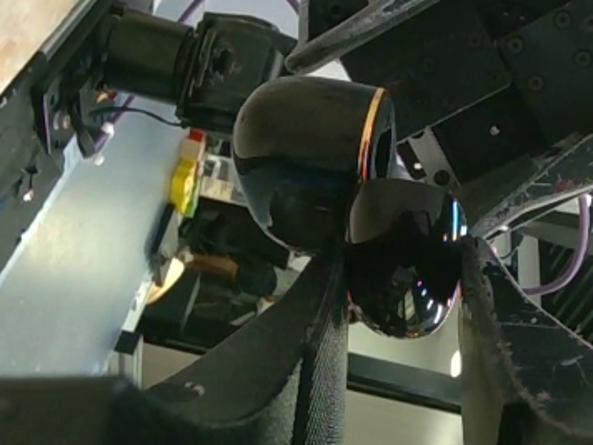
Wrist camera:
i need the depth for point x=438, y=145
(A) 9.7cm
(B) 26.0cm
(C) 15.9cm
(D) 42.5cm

(B) 26.0cm

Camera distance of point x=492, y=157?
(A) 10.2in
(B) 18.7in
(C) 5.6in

(A) 10.2in

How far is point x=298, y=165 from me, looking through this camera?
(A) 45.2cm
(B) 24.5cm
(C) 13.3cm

(C) 13.3cm

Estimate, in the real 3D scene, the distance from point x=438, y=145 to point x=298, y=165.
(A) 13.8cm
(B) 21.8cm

(A) 13.8cm

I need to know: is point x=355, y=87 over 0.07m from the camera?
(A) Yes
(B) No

(A) Yes

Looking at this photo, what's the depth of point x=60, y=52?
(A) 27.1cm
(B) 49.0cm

(B) 49.0cm

